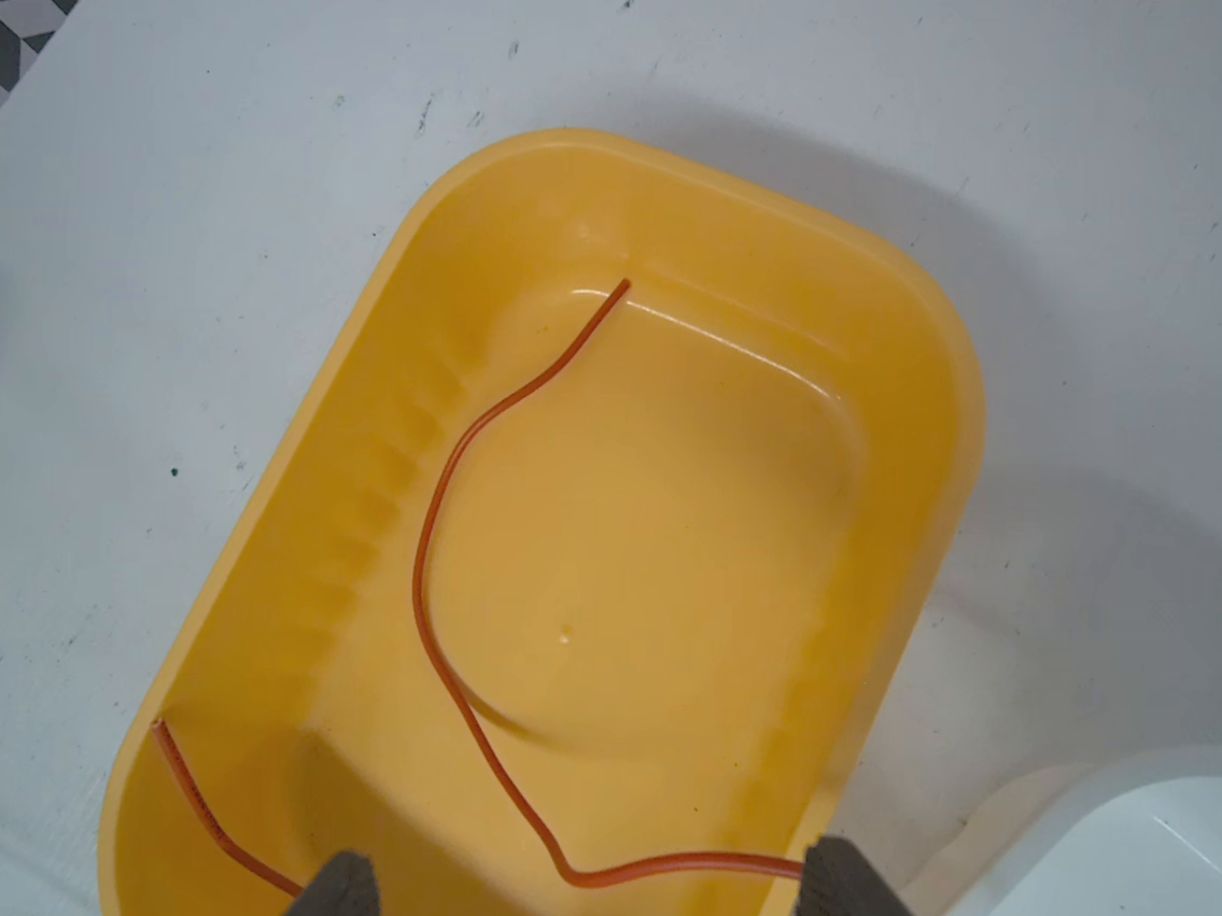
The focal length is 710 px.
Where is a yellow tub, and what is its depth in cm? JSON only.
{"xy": [702, 518], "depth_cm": 23.7}
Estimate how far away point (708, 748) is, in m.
0.220
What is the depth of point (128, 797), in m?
0.191
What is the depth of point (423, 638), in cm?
24.5
